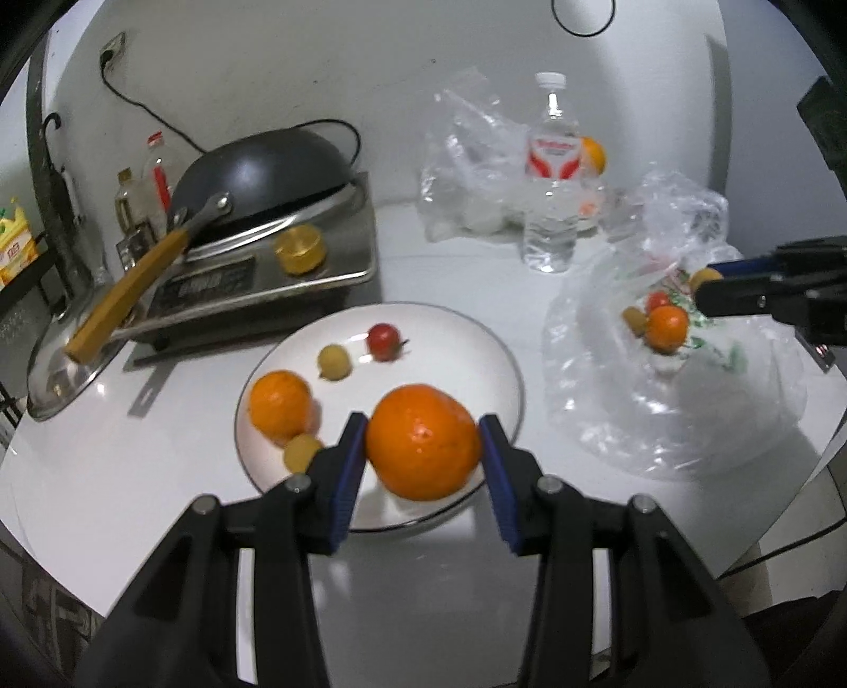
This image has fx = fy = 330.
Prompt: With fingers that open to 0.01 meters, is the red tomato at <384, 337> narrow enough for the gripper to close around it?
Response: No.

Prompt: The location of the red tomato at <384, 337>: how do I move the white plate at <451, 354> there, using the camera's left/right, up/down and forward/back? A rough figure will do.
Response: 0.05 meters left; 0.01 meters up; 0.00 meters back.

